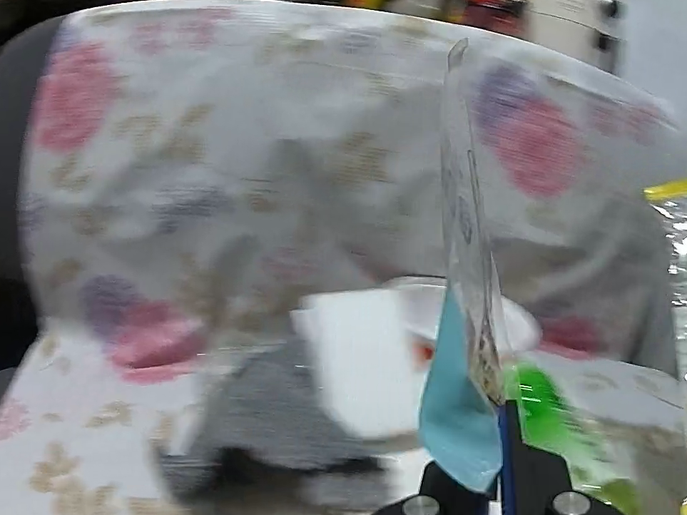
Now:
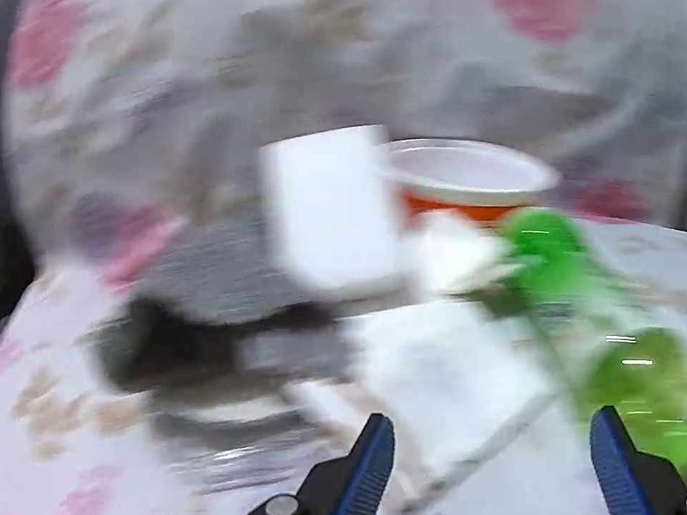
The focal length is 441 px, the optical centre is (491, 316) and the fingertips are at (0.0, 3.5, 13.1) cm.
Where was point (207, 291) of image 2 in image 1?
[277, 437]
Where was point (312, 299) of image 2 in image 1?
[366, 452]
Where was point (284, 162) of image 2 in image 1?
[329, 319]
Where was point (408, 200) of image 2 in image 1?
[421, 353]
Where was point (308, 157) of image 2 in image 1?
[350, 318]
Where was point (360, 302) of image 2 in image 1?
[384, 443]
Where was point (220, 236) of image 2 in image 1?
[276, 382]
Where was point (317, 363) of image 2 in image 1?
[369, 501]
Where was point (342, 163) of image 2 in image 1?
[378, 328]
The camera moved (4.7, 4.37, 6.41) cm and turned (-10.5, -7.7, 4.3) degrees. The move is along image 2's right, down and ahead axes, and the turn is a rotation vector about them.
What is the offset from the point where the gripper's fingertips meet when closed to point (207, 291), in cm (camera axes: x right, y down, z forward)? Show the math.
Same point in image 1: (277, 437)
Lens distortion: too large to triangulate
Depth ≈ 17.2 cm
Right of the camera ≈ -13.1 cm
Down from the camera ≈ -1.1 cm
Offset = (right, down, depth) - fingertips = (-13.1, -1.1, 17.2) - (0.0, 3.5, 13.1) = (-13.1, -4.6, 4.1) cm
Between the fingers? no
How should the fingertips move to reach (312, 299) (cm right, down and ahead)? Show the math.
Same point in image 1: (366, 452)
Lens distortion: small
With the camera's turn undone = (366, 452) rotated by (10.5, 7.7, -4.3) degrees = (439, 371)
Shift in x = 439 - 312 = 127 px
Pixels from centre = 439 - 491 = -52 px
Depth = (focal length × move right - pixels from centre × move ahead) / shift = (441 × 4.7 - (-52) × 6.41) / 127 = (2072.7 - (-333.32)) / 127 = 2406.02 / 127 = 18.9 cm
Right of the camera ≈ -8.1 cm
Down from the camera ≈ -0.8 cm
Offset = (right, down, depth) - fingertips = (-8.1, -0.8, 18.9) - (0.0, 3.5, 13.1) = (-8.1, -4.3, 5.8) cm
Between the fingers? no
